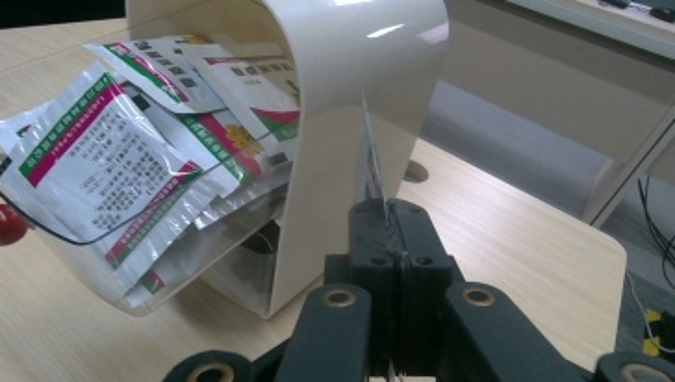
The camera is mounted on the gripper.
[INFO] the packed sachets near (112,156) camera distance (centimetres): 17.2
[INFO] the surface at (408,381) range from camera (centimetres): 26.6
